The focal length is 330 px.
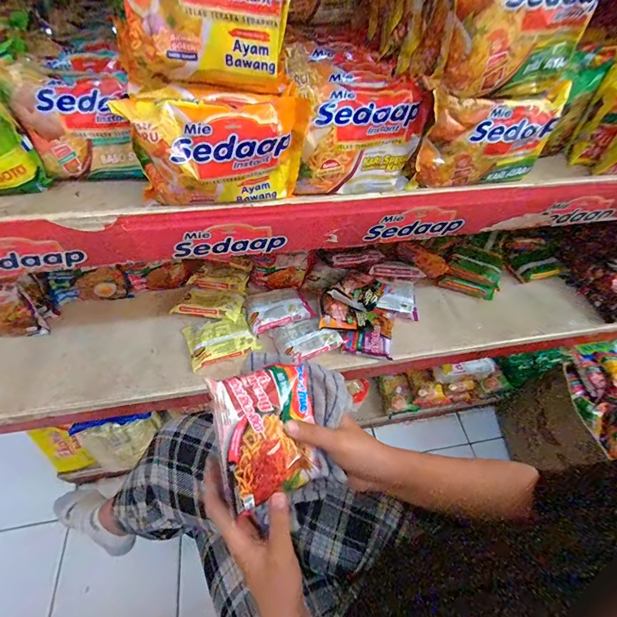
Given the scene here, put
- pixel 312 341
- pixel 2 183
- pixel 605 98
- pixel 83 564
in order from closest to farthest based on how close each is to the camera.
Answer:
pixel 2 183 < pixel 605 98 < pixel 312 341 < pixel 83 564

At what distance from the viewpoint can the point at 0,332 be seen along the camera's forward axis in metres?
0.661

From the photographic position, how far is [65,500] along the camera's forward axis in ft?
2.585

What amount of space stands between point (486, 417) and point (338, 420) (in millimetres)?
976

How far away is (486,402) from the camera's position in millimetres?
1085

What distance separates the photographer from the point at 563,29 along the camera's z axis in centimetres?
29.0

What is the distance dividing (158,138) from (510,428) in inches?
47.43

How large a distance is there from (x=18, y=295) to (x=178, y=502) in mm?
503

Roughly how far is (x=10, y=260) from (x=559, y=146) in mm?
646

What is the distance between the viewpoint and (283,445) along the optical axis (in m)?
0.315

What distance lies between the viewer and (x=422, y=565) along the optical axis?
1.270 ft

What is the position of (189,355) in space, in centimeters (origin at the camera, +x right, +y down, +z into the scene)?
(-24.8, 9.9, 69.9)

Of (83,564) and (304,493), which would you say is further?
(83,564)

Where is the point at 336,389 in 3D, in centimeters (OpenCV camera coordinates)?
(2.9, 8.6, 35.5)

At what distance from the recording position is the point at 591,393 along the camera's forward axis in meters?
0.830

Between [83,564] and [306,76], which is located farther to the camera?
[83,564]

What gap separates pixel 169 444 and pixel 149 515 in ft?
0.366

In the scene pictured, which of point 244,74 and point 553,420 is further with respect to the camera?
point 553,420

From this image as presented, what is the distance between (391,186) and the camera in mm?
369

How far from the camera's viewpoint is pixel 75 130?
0.322 meters

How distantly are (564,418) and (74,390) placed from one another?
1.117 metres

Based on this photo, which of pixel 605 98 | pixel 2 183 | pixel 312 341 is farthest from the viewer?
pixel 312 341

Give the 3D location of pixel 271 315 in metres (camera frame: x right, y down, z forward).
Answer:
(-0.079, 0.016, 0.713)
